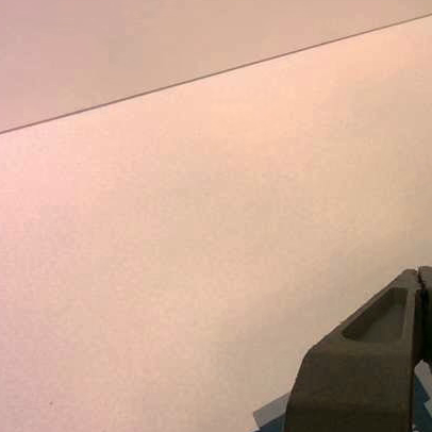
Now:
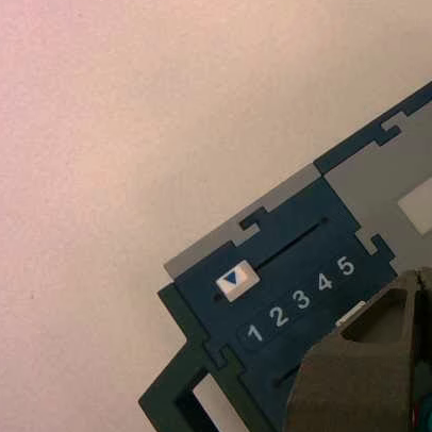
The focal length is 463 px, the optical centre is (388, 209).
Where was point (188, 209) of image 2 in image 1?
[262, 365]
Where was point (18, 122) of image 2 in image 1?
[137, 272]
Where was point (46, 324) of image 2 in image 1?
out of view
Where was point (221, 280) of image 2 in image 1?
out of view
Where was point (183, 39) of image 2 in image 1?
[283, 221]
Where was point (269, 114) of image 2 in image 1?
[345, 289]
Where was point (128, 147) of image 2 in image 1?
[221, 303]
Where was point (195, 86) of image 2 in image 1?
[286, 259]
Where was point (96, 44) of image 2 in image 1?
[214, 217]
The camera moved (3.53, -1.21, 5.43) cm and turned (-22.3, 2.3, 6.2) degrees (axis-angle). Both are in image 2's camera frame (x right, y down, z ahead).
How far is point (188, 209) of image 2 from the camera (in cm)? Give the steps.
In image 1: (262, 365)
Lens distortion: small
Corrected for the turn = (262, 365) rotated by (22.3, -2.3, -6.2) degrees = (257, 193)
Shift in x = 257 - 188 = 69 px
Pixels from centre = 257 - 388 = -131 px
Depth = (focal length * move right - pixels from centre * move ahead) / shift = (463 * 3.53 - (-131) * 5.43) / 69 = (1634.39 - (-711.33)) / 69 = 2345.72 / 69 = 34.0 cm
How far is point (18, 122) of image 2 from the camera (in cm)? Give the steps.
In image 1: (137, 272)
Lens distortion: too large to triangulate
Estimated depth ≈ 34.4 cm
